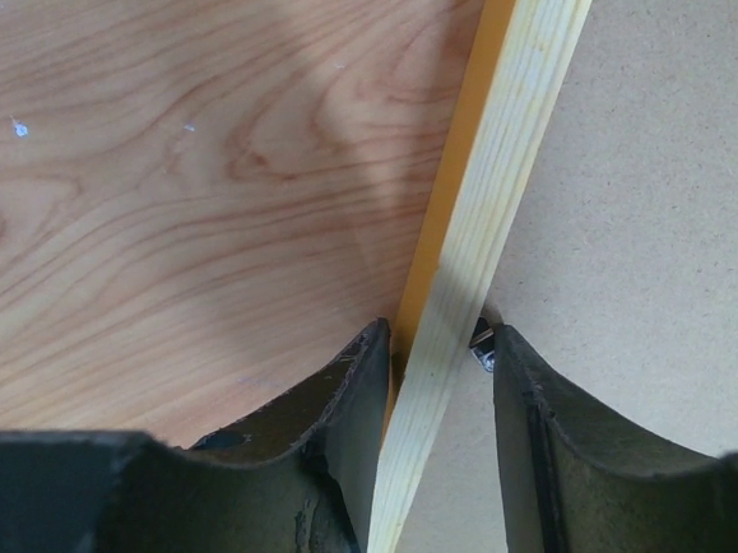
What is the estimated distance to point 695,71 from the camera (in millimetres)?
120

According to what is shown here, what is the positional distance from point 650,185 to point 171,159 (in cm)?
11.5

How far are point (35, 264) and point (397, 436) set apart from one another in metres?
0.098

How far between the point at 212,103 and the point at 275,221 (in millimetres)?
30

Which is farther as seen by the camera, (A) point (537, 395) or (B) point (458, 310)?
(B) point (458, 310)

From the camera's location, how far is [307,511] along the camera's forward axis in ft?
0.177

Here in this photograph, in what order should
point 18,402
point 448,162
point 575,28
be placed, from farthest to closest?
point 18,402 > point 448,162 > point 575,28

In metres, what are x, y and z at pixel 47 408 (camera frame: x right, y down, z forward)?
(-0.083, 0.034, 0.155)

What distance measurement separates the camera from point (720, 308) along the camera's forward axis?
6.33 inches

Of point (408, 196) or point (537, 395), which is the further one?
point (408, 196)

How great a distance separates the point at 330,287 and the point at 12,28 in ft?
0.271

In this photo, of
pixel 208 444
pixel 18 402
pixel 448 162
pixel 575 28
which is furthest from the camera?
pixel 18 402

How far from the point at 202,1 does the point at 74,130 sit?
37 millimetres

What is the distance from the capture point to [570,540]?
2.30 inches

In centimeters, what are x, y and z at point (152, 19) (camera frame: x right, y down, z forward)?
(-4.1, -5.0, 11.1)

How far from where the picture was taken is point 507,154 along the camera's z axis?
118 millimetres

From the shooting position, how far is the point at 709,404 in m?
0.185

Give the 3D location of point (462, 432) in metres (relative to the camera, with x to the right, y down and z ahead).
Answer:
(0.031, 0.051, 0.179)

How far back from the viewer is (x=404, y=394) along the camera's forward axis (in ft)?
0.489

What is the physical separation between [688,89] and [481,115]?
0.177 ft

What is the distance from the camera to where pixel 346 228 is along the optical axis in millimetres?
138

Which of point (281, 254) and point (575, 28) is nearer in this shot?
point (575, 28)

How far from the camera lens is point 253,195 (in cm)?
13.1
